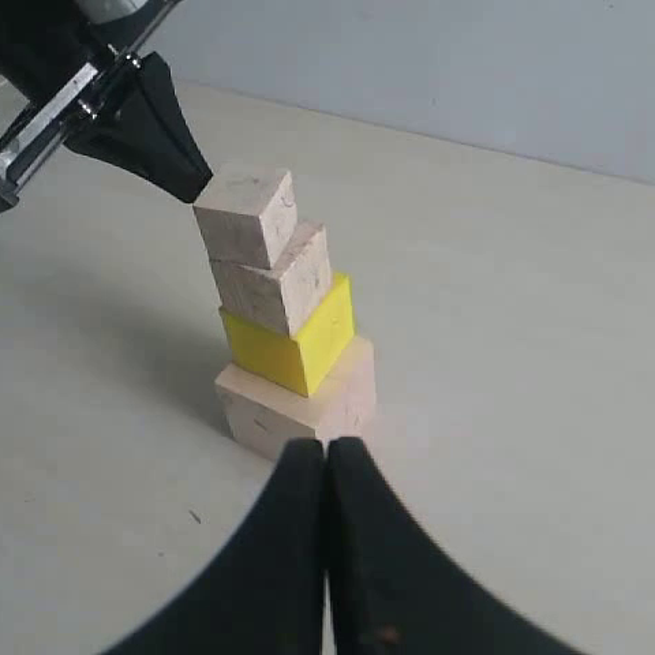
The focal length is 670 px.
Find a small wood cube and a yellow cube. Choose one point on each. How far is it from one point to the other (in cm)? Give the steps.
Small wood cube: pixel (244, 210), depth ≈ 33.8 cm
Yellow cube: pixel (296, 362), depth ≈ 41.1 cm
Offset in the image plane ≈ 8.6 cm
Depth offset = 41.1 - 33.8 = 7.3 cm
Straight-line distance = √(offset in the image plane² + depth offset²) = √(8.6² + 7.3²) = 11.3 cm
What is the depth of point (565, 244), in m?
0.622
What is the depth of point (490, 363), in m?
0.539
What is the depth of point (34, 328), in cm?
63.1
